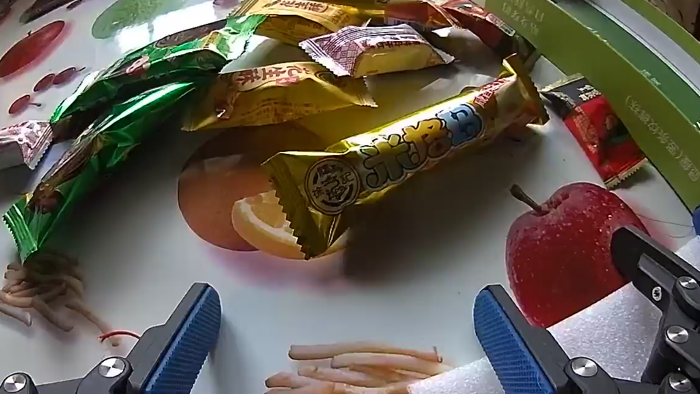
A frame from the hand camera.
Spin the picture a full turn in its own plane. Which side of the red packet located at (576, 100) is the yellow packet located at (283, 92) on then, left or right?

left

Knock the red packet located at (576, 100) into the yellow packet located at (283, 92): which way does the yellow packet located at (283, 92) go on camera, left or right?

left

